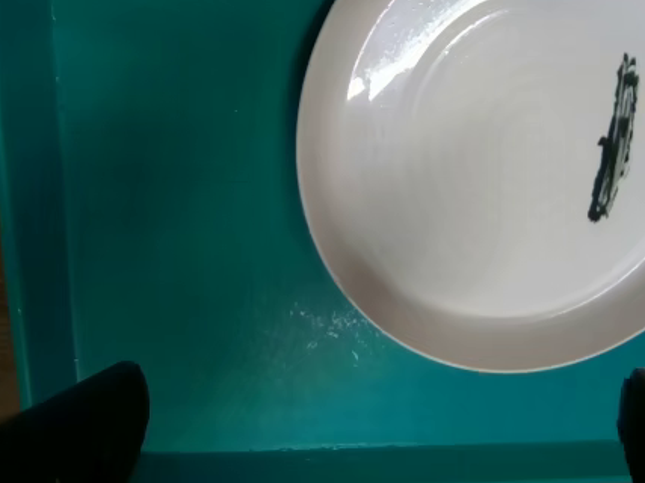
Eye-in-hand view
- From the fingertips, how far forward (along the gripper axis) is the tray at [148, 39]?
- Something like 10.2 centimetres.
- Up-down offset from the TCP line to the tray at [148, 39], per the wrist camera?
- The tray at [148, 39] is 5.4 centimetres up.
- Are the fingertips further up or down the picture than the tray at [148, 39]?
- The fingertips are further down in the picture.
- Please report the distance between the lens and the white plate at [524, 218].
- The white plate at [524, 218] sits about 20.1 centimetres away.
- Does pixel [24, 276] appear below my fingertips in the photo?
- No.
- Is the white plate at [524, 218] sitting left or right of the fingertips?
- Should be right.
